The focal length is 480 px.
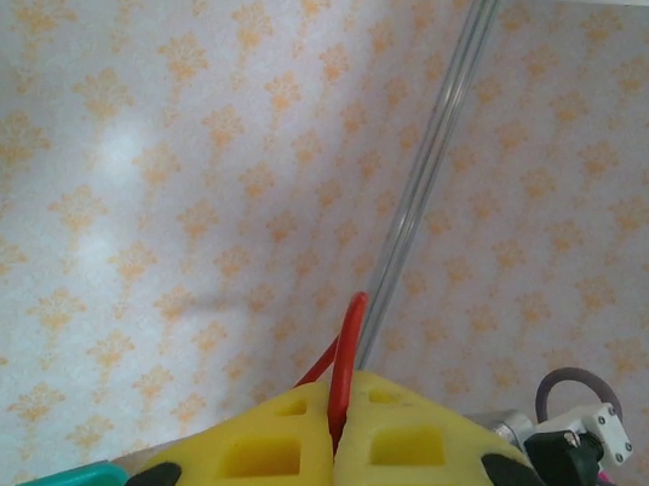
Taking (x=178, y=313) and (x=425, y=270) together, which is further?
(x=425, y=270)

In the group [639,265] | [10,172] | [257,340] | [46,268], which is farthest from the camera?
[257,340]

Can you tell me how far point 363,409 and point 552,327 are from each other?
0.744m

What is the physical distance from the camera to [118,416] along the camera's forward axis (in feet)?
2.159

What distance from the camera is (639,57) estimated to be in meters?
0.644

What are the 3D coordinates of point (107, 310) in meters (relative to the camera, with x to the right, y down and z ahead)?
(-0.262, 0.081, 0.583)

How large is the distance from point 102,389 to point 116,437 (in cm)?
9.2

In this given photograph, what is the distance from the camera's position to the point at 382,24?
682 mm

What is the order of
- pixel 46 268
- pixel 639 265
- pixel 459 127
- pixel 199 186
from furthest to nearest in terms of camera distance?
pixel 459 127
pixel 639 265
pixel 199 186
pixel 46 268

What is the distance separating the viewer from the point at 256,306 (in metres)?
0.749

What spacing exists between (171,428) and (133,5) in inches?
22.91

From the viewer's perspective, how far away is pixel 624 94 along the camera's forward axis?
0.659m

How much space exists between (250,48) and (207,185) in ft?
0.573

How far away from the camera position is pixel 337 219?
79.1 centimetres

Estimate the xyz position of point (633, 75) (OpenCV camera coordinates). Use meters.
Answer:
(0.440, -0.238, 0.650)

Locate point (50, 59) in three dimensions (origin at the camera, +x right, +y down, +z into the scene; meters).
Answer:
(-0.253, -0.169, 0.437)

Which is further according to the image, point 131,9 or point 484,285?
point 484,285

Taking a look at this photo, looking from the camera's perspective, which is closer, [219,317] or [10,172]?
[10,172]

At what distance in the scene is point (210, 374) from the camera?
74.3 centimetres

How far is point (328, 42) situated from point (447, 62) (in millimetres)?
277

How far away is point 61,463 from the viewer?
0.628 metres

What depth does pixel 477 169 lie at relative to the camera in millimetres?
814

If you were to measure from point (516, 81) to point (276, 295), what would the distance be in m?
0.528
